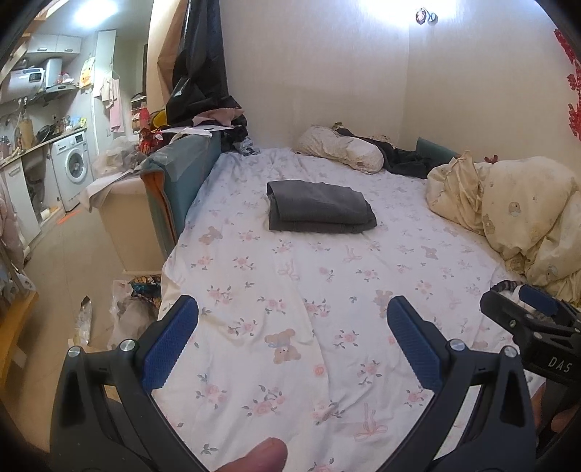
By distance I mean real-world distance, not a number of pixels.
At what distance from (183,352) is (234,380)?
9.2 cm

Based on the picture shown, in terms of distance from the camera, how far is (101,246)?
1.114 metres

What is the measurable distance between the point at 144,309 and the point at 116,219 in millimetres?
361

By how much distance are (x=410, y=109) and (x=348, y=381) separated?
1.886 meters

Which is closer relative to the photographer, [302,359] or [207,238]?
[302,359]

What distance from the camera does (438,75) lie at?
99.7cm

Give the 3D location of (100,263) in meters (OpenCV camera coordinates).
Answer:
(-1.161, 0.180, 0.992)

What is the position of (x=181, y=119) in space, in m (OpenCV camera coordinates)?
(-0.512, -0.539, 0.859)

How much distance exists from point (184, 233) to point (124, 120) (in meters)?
2.860

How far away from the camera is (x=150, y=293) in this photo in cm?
72.0

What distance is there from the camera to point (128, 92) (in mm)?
1927

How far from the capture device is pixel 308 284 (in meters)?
0.436

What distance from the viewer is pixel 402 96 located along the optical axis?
141.6 cm

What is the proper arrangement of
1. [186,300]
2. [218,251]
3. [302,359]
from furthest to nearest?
[218,251]
[302,359]
[186,300]

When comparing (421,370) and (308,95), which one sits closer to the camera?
(421,370)

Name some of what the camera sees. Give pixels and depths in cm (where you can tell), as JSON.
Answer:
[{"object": "pants", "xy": [320, 212], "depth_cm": 57.9}, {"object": "bed", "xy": [327, 363], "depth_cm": 29.1}, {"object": "washing machine", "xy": [74, 167]}, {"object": "pillow", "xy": [341, 149], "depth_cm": 121.4}]

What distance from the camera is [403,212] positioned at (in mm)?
727

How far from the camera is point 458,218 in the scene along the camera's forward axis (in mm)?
665
